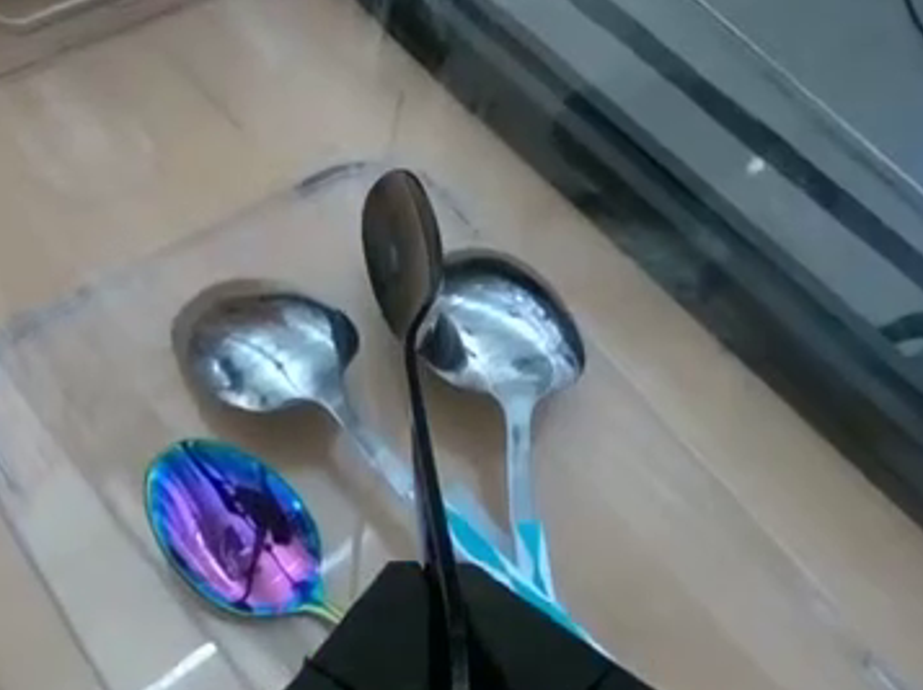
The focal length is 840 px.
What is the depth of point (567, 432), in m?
0.211
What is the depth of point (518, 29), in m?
0.254
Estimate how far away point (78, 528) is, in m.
0.191
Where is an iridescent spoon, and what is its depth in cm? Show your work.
Position in the image: (236, 536)
Opposite edges: (195, 591), (294, 492)
Size in the image = √((294 − 195)² + (591 − 492)²) = 140 px
Physical size ≈ 3.0 cm
Depth = focal length × physical size ÷ size in the image = 840 × 3.0 ÷ 140 = 18.0 cm
